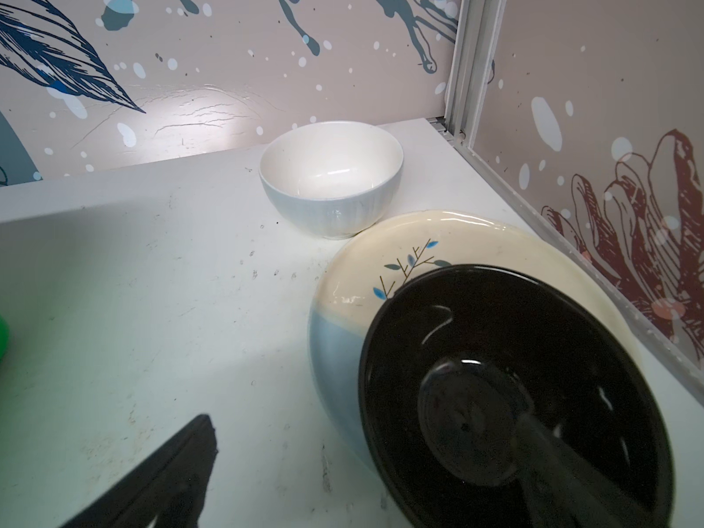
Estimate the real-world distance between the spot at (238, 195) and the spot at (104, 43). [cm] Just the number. 21.6
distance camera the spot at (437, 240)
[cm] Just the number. 25.8
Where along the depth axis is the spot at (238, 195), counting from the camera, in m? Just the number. 0.328
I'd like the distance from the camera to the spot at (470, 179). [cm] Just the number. 33.0
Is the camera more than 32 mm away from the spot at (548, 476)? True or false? True.
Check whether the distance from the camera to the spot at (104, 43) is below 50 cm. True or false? True.
